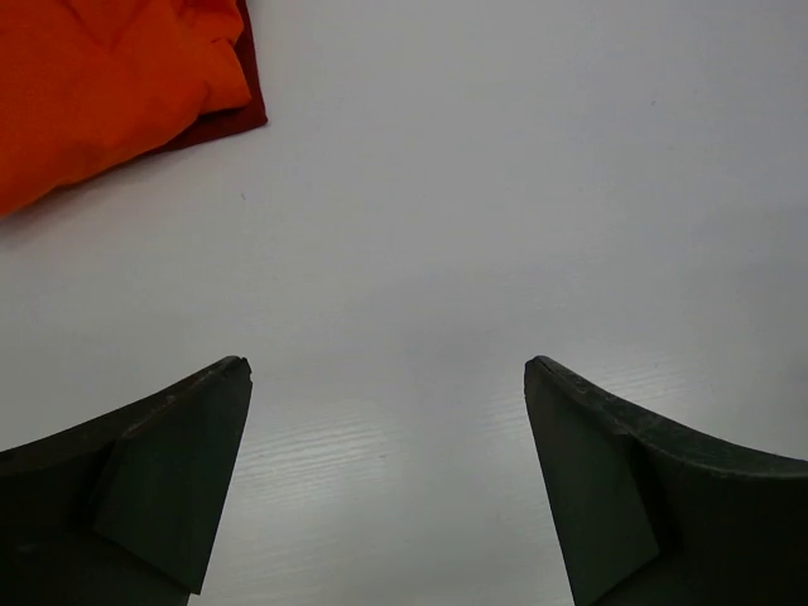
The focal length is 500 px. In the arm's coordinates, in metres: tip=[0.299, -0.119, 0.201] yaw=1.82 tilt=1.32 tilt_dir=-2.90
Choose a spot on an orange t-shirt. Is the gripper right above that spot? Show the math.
Orange t-shirt: pixel (105, 78)
Where the gripper would land: (392, 456)
Offset right in the image ≈ -0.216 m
Offset up in the image ≈ 0.266 m
Image right, in the arm's axes = (cos(yaw), sin(yaw)) = (cos(1.82), sin(1.82)) = (-0.247, 0.969)
Image up, in the arm's axes = (-sin(yaw), cos(yaw)) = (-0.969, -0.247)
Move = offset right * image right + offset up * image up = -0.216 * (-0.247, 0.969) + 0.266 * (-0.969, -0.247) = (-0.204, -0.275) m
New position = tip + move = (0.299, -0.119) + (-0.204, -0.275) = (0.095, -0.394) m
Length of the move = sqrt((-0.204)^2 + (-0.275)^2) = 0.342 m
Lined up (within 0.02 m)? 0.342 >= 0.02, so no
